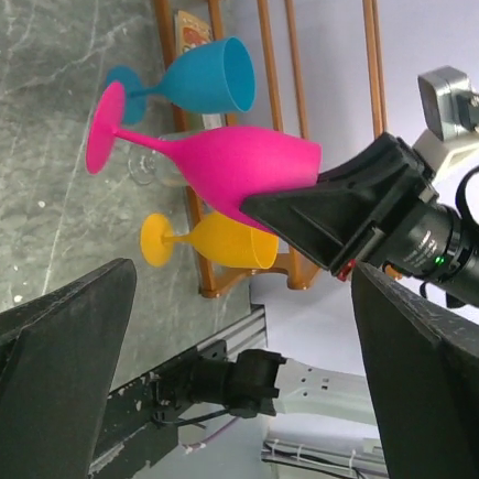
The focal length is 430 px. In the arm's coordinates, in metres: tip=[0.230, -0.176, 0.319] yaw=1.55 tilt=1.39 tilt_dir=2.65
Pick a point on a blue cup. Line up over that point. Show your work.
Blue cup: pixel (210, 79)
Going straight down, the gripper lands: left of the picture
Error right in the picture ≈ 0.230 m
Error up in the picture ≈ 0.225 m
Picture right, in the arm's axes = (cos(yaw), sin(yaw)) = (cos(1.55), sin(1.55)) = (0.021, 1.000)
Picture up, in the arm's axes = (-sin(yaw), cos(yaw)) = (-1.000, 0.021)
Move = error right × picture right + error up × picture up = 0.230 × (0.021, 1.000) + 0.225 × (-1.000, 0.021) = (-0.220, 0.235) m
New position = tip + move = (0.230, -0.176) + (-0.220, 0.235) = (0.010, 0.059) m
Length of the move = √((-0.220)² + 0.235²) = 0.322 m
Lined up before the move (within 0.02 m)? 0.322 ≥ 0.02, so no
